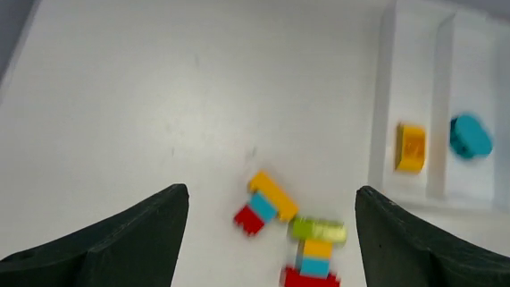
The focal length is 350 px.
<question>In the picture, does the path from the stacks at pixel (x=265, y=201) to the tray at pixel (x=386, y=93) go down or up?</question>
<answer>up</answer>
<question>camera fixed. does the tray at pixel (x=386, y=93) move left or right to get centred horizontally?</question>
<answer>left</answer>
<question>Are the fingertips left or right of the stacks at pixel (x=265, y=201) from this viewpoint?</question>
<answer>right</answer>
